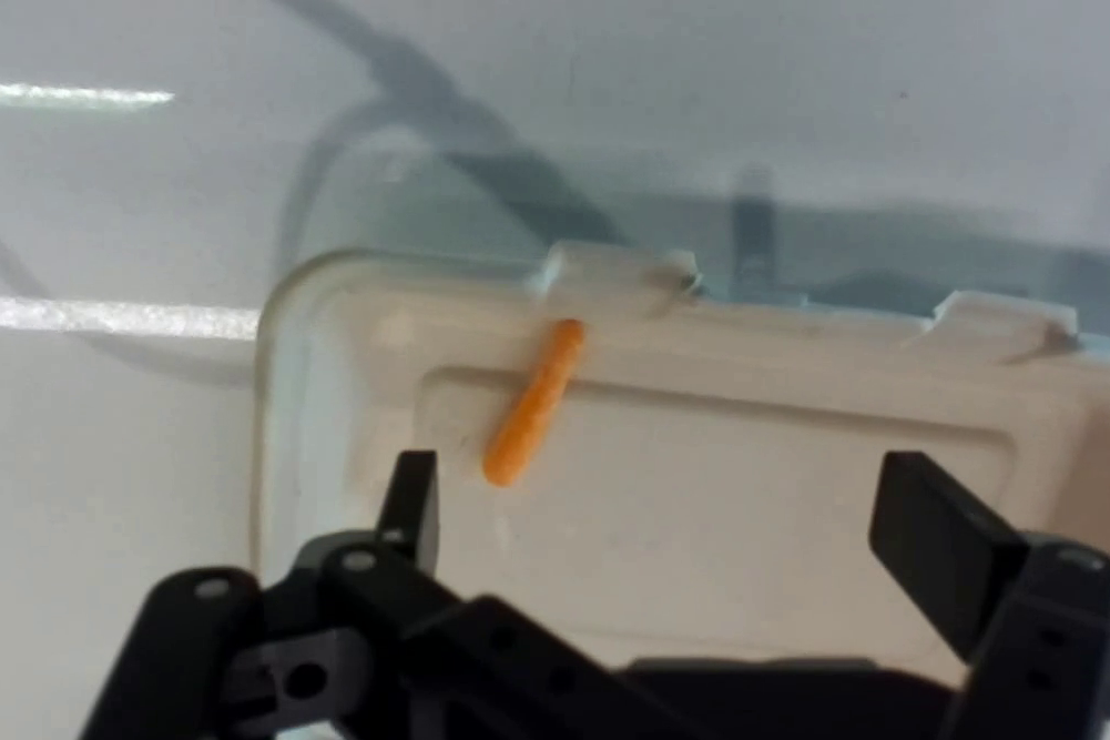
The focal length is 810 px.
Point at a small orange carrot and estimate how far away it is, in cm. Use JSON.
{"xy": [517, 442], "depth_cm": 20.4}
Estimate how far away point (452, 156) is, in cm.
18.4
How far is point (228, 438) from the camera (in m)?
0.215
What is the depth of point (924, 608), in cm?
14.3
